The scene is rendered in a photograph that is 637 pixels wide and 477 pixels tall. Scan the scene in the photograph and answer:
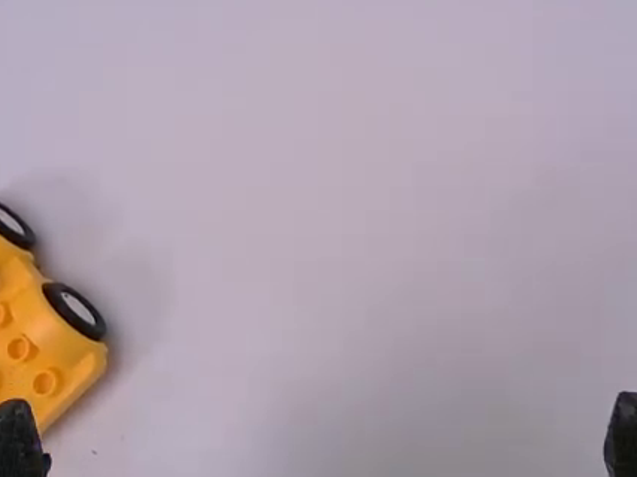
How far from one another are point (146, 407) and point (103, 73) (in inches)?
5.58

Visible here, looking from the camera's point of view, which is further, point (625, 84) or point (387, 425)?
point (625, 84)

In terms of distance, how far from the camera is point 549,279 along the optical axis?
209 mm

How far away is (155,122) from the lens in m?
0.242

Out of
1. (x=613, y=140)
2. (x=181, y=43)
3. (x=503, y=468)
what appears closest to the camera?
(x=503, y=468)

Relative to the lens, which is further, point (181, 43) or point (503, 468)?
point (181, 43)

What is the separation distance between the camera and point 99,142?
24.3 centimetres

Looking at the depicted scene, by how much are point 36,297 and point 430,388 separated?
0.138m

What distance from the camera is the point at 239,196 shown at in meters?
0.230

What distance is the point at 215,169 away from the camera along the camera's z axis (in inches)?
9.22

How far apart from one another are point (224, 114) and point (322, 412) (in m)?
0.124

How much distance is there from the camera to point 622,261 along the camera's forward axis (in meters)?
0.208

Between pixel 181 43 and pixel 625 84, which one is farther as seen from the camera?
pixel 181 43

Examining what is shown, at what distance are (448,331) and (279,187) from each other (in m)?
0.084

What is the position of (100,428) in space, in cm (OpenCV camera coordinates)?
(-7.9, 6.9, 21.3)

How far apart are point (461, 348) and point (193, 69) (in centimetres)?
15.7

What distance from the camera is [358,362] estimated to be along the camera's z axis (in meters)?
0.209

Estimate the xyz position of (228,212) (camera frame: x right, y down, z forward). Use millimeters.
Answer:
(-35, -10, 229)

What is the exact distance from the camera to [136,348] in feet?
0.720

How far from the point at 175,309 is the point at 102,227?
47 millimetres

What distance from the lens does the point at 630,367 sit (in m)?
0.199

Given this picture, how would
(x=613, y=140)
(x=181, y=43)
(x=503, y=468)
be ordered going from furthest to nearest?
(x=181, y=43), (x=613, y=140), (x=503, y=468)

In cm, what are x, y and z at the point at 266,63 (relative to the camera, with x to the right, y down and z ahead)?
(-2.2, -7.4, 24.4)
